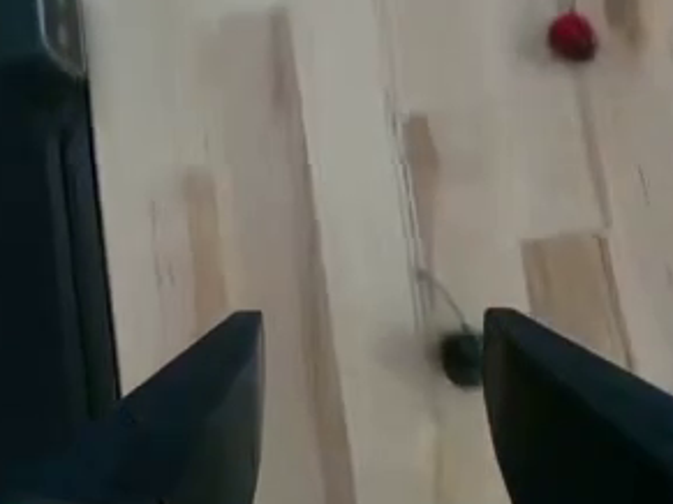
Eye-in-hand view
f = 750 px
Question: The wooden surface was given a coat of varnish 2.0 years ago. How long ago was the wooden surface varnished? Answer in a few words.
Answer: 2.0 years ago

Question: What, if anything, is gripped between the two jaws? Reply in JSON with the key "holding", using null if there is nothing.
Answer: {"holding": null}

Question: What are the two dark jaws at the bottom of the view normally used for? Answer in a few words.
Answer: grasping and picking up objects

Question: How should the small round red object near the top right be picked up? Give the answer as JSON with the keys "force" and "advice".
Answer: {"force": "light", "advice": "Close the jaws slowly around its round body and avoid squeezing it or letting it roll away."}

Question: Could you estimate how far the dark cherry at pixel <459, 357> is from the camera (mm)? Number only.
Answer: 326

